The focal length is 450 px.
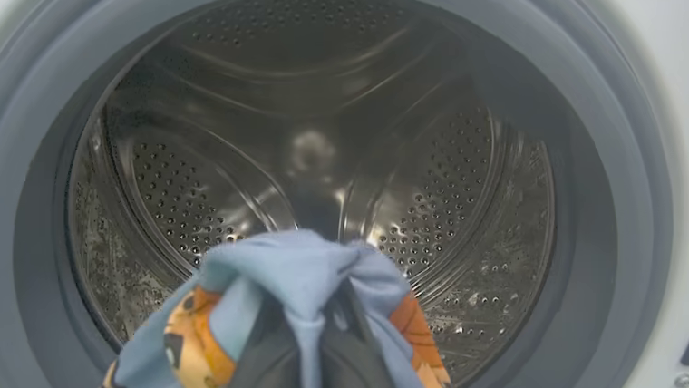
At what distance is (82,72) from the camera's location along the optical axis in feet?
0.55

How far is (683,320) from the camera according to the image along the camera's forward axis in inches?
8.06

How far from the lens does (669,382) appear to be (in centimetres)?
21.5

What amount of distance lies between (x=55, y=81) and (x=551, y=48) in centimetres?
18.8

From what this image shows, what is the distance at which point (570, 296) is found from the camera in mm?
234

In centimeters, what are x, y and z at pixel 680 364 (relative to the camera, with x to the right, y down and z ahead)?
(15.7, 8.0, 21.2)

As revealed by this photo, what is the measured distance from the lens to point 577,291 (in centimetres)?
23.0

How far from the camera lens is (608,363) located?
216mm

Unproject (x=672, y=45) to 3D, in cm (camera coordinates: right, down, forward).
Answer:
(12.3, -5.6, 16.9)

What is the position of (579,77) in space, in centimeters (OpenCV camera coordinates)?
(8.8, -4.4, 16.9)

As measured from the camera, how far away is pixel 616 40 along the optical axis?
169 millimetres

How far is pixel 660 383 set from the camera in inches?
8.48

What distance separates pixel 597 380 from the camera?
21.9 cm
